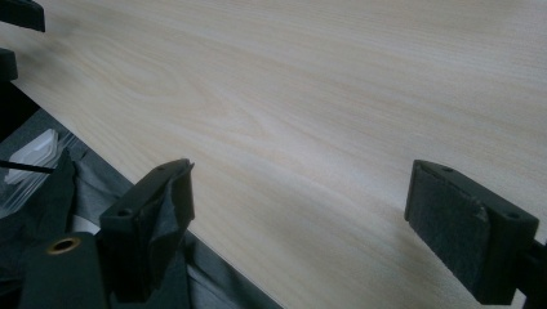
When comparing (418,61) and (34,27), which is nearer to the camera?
(418,61)

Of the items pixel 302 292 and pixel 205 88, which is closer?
pixel 302 292

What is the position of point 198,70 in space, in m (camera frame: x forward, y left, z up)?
(0.192, 0.051, 0.058)

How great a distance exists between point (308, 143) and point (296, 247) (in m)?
0.052

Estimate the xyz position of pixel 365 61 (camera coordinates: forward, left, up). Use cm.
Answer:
(15.7, -5.2, 5.2)

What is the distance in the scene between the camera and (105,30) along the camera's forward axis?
0.815 feet

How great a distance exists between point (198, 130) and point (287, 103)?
0.056 m

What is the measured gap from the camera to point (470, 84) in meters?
0.134

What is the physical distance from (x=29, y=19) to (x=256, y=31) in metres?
0.219

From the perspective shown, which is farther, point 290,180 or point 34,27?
point 34,27

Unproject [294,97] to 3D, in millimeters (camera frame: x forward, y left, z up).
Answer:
(159, -12, 32)

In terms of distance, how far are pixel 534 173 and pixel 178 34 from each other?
229 mm

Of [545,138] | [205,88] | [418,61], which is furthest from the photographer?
[205,88]

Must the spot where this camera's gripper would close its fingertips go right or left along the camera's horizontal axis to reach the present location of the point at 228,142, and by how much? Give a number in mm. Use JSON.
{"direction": "left", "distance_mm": 34}

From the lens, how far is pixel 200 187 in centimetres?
15.2

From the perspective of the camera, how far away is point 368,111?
0.469 feet

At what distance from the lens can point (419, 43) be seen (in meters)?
0.152

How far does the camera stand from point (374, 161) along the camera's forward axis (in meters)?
0.131

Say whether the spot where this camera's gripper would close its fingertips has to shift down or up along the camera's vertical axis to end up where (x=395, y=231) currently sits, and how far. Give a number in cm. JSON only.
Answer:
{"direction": "down", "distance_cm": 2.6}

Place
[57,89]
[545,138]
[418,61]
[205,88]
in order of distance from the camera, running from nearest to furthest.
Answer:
1. [545,138]
2. [418,61]
3. [205,88]
4. [57,89]

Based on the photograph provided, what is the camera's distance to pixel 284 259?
4.93 inches

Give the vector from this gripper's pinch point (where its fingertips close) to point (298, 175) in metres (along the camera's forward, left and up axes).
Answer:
(0.027, -0.004, -0.004)

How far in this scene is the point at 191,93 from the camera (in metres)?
0.184

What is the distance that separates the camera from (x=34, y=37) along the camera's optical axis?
280 millimetres

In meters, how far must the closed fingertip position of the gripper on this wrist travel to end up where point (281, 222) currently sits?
0.032

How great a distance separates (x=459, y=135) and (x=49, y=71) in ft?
1.025

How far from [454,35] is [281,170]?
0.117 m
